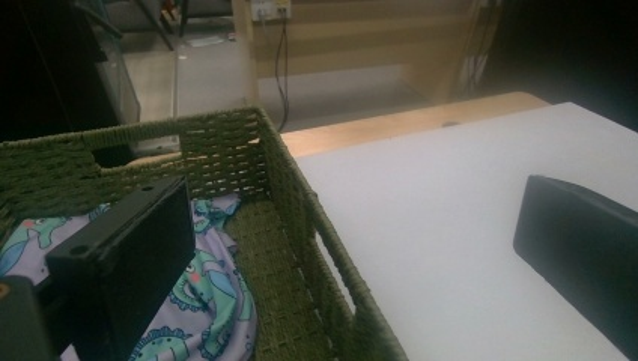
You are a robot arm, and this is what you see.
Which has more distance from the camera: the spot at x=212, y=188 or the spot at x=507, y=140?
spot at x=507, y=140
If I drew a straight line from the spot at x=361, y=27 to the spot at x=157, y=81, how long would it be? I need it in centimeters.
160
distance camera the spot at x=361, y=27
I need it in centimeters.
159
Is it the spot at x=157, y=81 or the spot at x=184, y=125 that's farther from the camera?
spot at x=157, y=81
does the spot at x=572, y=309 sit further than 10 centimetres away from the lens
yep
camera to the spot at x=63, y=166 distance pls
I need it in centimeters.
30
